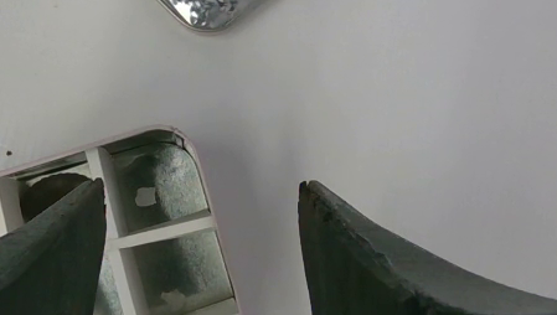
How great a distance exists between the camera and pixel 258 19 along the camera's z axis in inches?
11.78

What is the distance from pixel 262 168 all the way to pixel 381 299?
0.684 feet

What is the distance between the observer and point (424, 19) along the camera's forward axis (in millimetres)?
316

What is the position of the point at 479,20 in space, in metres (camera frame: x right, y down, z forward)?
(0.114, -0.079, 0.321)

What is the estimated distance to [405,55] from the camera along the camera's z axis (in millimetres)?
311

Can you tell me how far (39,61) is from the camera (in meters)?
0.276

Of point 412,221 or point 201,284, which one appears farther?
point 412,221

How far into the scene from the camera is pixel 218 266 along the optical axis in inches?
10.93

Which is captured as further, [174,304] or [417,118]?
[417,118]

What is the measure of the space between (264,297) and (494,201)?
13.5 cm

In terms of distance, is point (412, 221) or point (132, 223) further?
point (412, 221)

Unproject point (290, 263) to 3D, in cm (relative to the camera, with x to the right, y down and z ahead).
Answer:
(0.5, 5.5, 28.7)

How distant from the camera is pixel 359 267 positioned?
9.3 cm

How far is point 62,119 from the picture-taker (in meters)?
0.275

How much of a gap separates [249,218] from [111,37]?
125mm

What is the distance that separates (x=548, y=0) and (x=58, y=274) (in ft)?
1.067

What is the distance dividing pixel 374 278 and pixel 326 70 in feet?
0.742

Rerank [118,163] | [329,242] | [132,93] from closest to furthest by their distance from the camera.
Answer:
[329,242], [118,163], [132,93]

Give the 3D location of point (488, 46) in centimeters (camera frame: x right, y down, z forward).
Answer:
(11.8, -6.4, 32.0)

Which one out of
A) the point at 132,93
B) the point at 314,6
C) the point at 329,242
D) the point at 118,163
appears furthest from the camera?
the point at 314,6

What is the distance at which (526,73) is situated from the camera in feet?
1.056

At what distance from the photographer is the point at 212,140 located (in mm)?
287

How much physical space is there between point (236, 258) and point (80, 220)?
0.174 m
